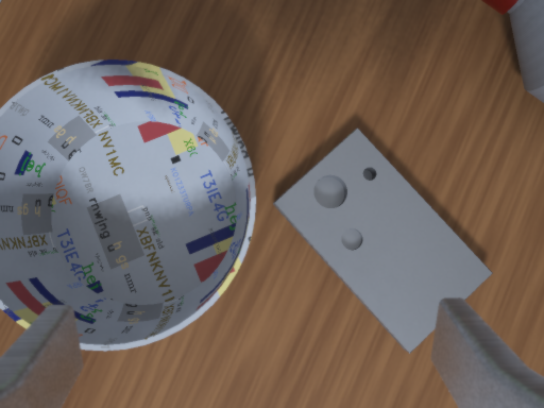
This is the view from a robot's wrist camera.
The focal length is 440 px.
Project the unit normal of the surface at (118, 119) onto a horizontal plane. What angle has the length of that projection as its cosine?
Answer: 20°
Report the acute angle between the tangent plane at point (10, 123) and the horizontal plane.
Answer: 89°
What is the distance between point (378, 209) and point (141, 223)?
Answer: 4.3 inches
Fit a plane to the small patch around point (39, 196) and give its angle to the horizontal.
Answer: 73°
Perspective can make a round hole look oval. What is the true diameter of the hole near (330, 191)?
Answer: 0.6 inches
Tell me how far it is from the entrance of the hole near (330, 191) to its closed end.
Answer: 0.3 inches
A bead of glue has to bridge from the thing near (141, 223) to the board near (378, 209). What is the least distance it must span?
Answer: 0.5 inches
